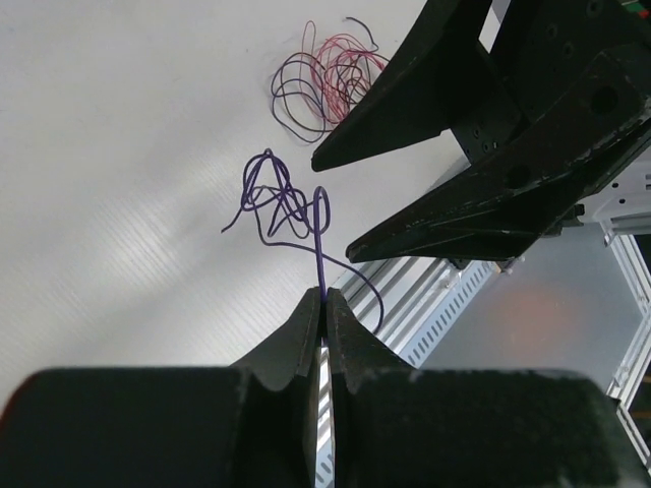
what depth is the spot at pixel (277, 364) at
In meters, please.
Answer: 0.079 meters
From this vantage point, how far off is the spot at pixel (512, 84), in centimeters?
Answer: 15.8 centimeters
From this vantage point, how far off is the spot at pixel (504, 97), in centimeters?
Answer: 16.2 centimeters
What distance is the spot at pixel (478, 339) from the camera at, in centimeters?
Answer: 57.2 centimeters
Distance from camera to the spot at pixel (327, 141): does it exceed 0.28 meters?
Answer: No
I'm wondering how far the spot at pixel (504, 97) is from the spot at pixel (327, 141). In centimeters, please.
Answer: 7.9 centimeters
